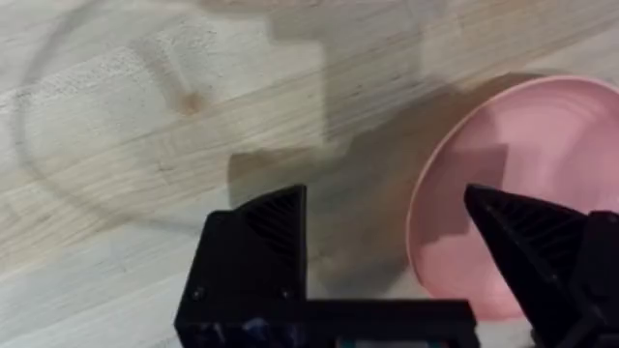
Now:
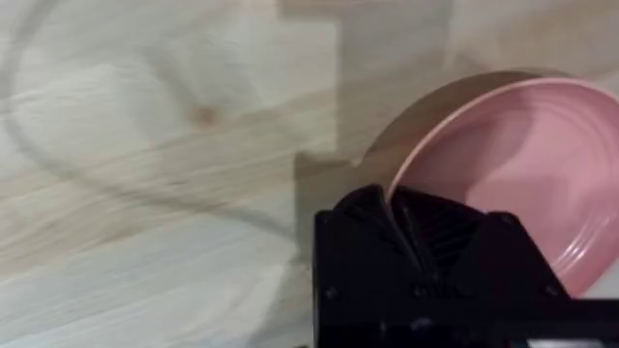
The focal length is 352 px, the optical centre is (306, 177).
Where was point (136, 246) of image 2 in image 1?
[128, 235]
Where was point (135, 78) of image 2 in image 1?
[123, 69]
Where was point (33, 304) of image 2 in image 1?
[26, 300]
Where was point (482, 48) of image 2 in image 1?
[443, 30]
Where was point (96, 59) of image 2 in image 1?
[86, 52]
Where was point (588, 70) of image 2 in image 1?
[543, 46]
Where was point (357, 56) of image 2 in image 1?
[329, 41]
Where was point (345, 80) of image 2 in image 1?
[320, 64]
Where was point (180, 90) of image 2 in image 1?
[166, 79]
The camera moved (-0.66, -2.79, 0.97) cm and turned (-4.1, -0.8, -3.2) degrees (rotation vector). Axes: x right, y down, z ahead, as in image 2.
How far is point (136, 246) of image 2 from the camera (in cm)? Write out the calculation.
Same point in image 1: (128, 235)
Lens distortion: small
With the camera's turn undone = (128, 235) rotated by (4.1, 0.8, 3.2) degrees = (133, 199)
Parallax in y = 199 - 246 = -47 px
Pixels from centre = 199 - 177 = 22 px
Depth = (focal length · move down - pixels from centre · move ahead) / parallax = (352 · (-2.79) - 22 · 0.97) / (-47) = (-982.08 - 21.34) / (-47) = -1003.42 / (-47) = 21.3 cm
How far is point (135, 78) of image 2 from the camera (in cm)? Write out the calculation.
Same point in image 1: (123, 69)
Lens distortion: small
With the camera's turn undone = (123, 69) rotated by (4.1, 0.8, 3.2) degrees = (132, 31)
Parallax in y = 31 - 78 = -47 px
Pixels from centre = 31 - 177 = -146 px
Depth = (focal length · move down - pixels from centre · move ahead) / parallax = (352 · (-2.79) - (-146) · 0.97) / (-47) = (-982.08 - (-141.62)) / (-47) = -840.46 / (-47) = 17.9 cm
